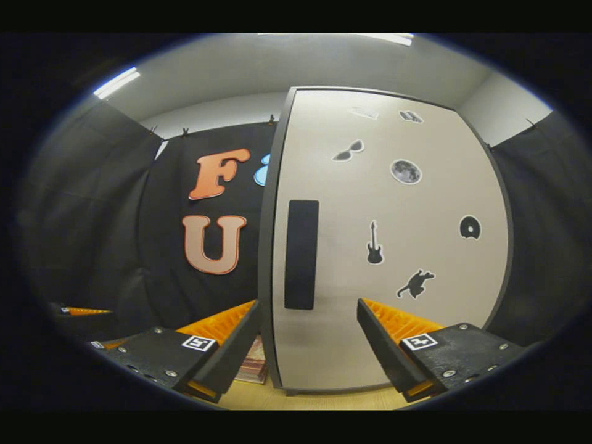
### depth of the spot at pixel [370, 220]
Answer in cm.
approx. 22.7 centimetres

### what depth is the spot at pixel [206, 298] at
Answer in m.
approx. 0.797 metres

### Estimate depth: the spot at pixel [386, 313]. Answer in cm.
approx. 10.5 centimetres

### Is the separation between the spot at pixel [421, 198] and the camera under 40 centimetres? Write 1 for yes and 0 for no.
1

